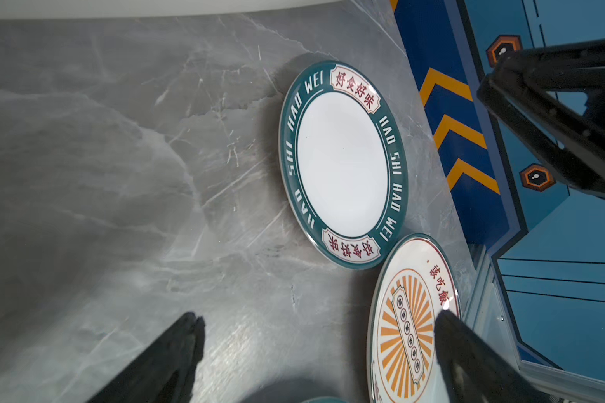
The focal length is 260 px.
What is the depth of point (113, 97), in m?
0.138
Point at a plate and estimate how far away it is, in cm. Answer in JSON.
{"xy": [341, 155], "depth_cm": 25.7}
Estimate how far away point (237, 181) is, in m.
0.179
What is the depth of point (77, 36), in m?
0.132
